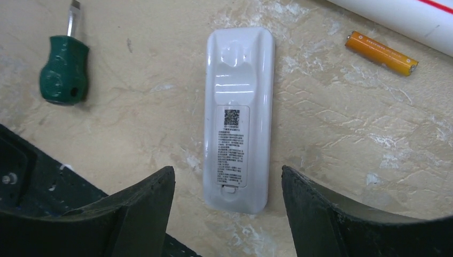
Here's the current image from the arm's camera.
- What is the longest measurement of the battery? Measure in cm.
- 4 cm
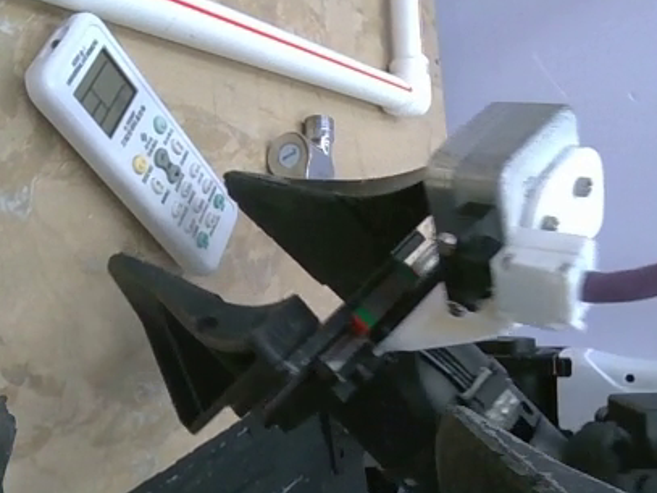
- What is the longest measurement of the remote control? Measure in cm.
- 13 cm
